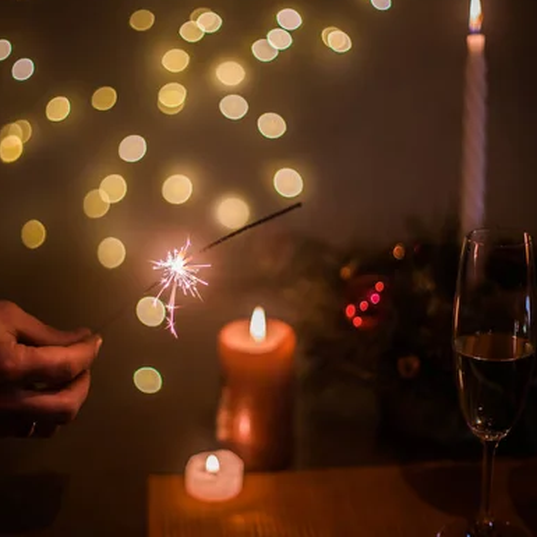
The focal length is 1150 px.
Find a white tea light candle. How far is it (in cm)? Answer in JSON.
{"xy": [214, 476], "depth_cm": 76.9}
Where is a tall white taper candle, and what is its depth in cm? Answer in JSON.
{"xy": [474, 124], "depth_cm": 86.1}
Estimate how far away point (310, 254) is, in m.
0.85
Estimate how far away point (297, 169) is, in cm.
84.5
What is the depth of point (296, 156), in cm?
84.4
